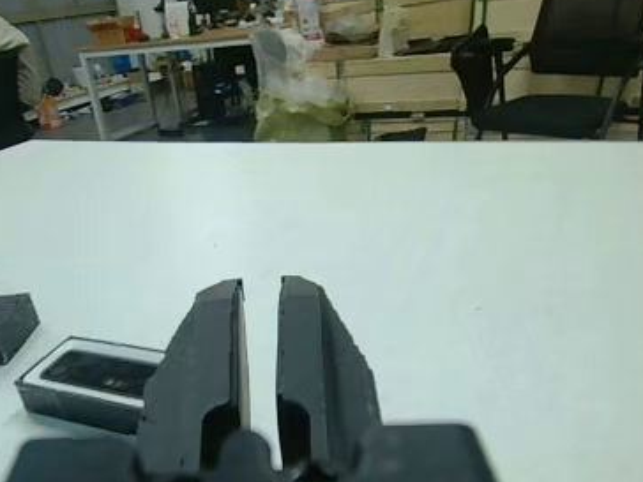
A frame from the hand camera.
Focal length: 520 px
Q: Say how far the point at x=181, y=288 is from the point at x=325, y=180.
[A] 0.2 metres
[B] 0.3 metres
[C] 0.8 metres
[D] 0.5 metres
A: B
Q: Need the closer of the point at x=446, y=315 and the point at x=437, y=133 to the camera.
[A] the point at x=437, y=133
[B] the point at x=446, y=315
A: B
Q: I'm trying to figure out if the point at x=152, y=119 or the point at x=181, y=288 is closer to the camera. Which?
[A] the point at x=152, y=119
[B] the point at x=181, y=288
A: B
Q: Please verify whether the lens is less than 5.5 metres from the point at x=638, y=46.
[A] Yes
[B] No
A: A
